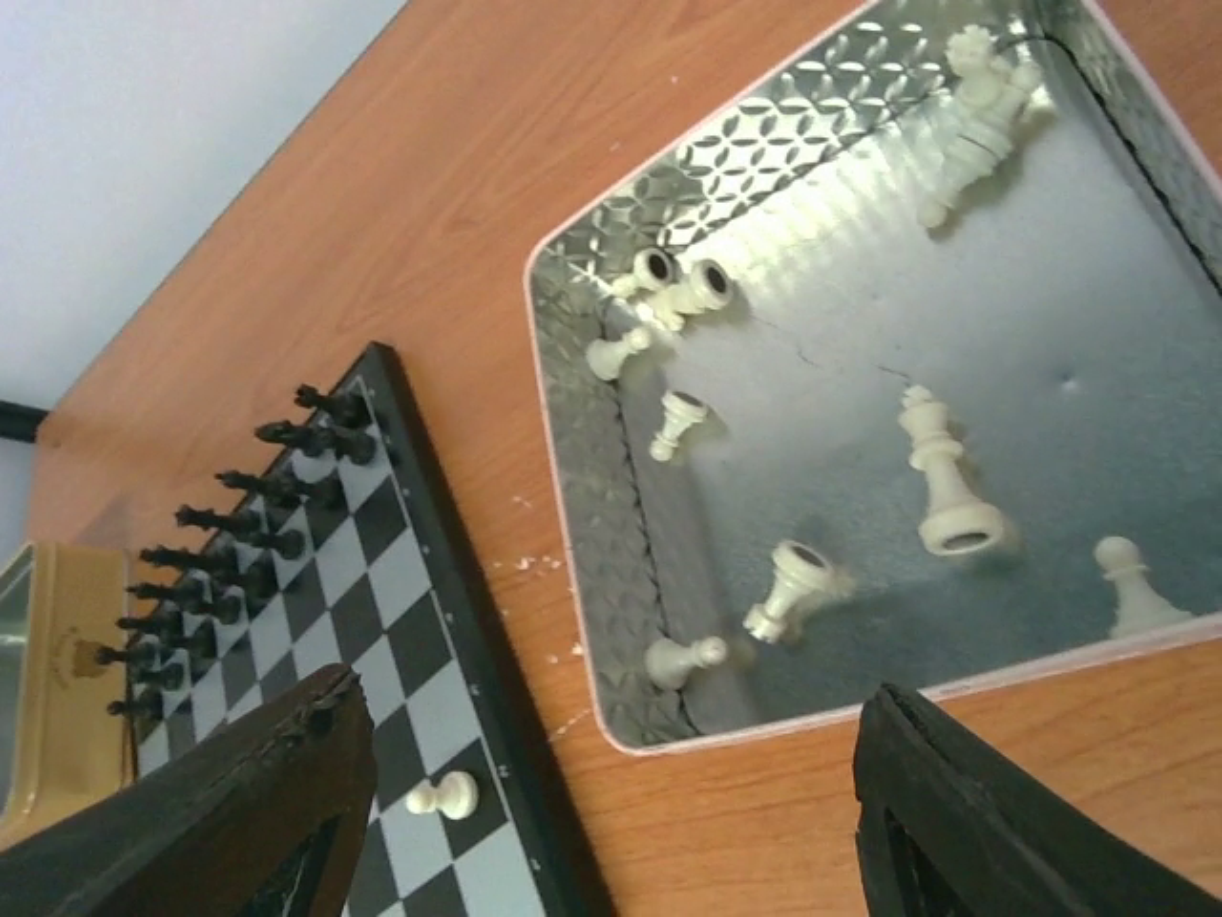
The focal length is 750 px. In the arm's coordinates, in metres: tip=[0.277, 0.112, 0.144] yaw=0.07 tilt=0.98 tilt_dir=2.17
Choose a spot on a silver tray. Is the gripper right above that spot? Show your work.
Silver tray: at (1058, 316)
Where the gripper would land: (927, 699)
Error right in the image ≈ 0.047 m
Error up in the image ≈ 0.095 m
Image right, in the arm's axes = (cos(yaw), sin(yaw)) = (cos(0.07), sin(0.07)) = (0.998, 0.070)
Image up, in the arm's axes = (-sin(yaw), cos(yaw)) = (-0.070, 0.998)
Move = error right × image right + error up × image up = 0.047 × (0.998, 0.070) + 0.095 × (-0.070, 0.998) = (0.040, 0.098) m
New position = tip + move = (0.277, 0.112) + (0.040, 0.098) = (0.317, 0.210) m
Distance to move = √(0.040² + 0.098²) = 0.106 m
Lined up (within 0.02 m)? 0.106 ≥ 0.02, so no
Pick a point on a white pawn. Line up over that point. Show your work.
White pawn: at (673, 660)
Where the gripper would land: (927, 699)
Error right in the image ≈ -0.069 m
Error up in the image ≈ 0.012 m
Image right, in the arm's axes = (cos(yaw), sin(yaw)) = (cos(0.07), sin(0.07)) = (0.998, 0.070)
Image up, in the arm's axes = (-sin(yaw), cos(yaw)) = (-0.070, 0.998)
Move = error right × image right + error up × image up = -0.069 × (0.998, 0.070) + 0.012 × (-0.070, 0.998) = (-0.070, 0.007) m
New position = tip + move = (0.277, 0.112) + (-0.070, 0.007) = (0.207, 0.119) m
Distance to move = √((-0.070)² + 0.007²) = 0.070 m
Lined up before moving (within 0.02 m)? 0.070 ≥ 0.02, so no
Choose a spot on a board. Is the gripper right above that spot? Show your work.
Board: at (384, 593)
Where the gripper would land: (927, 699)
Error right in the image ≈ -0.216 m
Error up in the image ≈ 0.043 m
Image right, in the arm's axes = (cos(yaw), sin(yaw)) = (cos(0.07), sin(0.07)) = (0.998, 0.070)
Image up, in the arm's axes = (-sin(yaw), cos(yaw)) = (-0.070, 0.998)
Move = error right × image right + error up × image up = -0.216 × (0.998, 0.070) + 0.043 × (-0.070, 0.998) = (-0.219, 0.028) m
New position = tip + move = (0.277, 0.112) + (-0.219, 0.028) = (0.058, 0.140) m
Distance to move = √((-0.219)² + 0.028²) = 0.221 m
Lined up (within 0.02 m)? 0.221 ≥ 0.02, so no
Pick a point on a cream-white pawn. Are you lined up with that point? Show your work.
Cream-white pawn: at (455, 793)
Where the gripper would land: (927, 699)
Error right in the image ≈ -0.157 m
Error up in the image ≈ -0.031 m
Image right, in the arm's axes = (cos(yaw), sin(yaw)) = (cos(0.07), sin(0.07)) = (0.998, 0.070)
Image up, in the arm's axes = (-sin(yaw), cos(yaw)) = (-0.070, 0.998)
Move = error right × image right + error up × image up = -0.157 × (0.998, 0.070) + (-0.031) × (-0.070, 0.998) = (-0.155, -0.042) m
New position = tip + move = (0.277, 0.112) + (-0.155, -0.042) = (0.122, 0.070) m
Distance to move = √((-0.155)² + (-0.042)²) = 0.161 m
Lined up (within 0.02 m)? 0.161 ≥ 0.02, so no
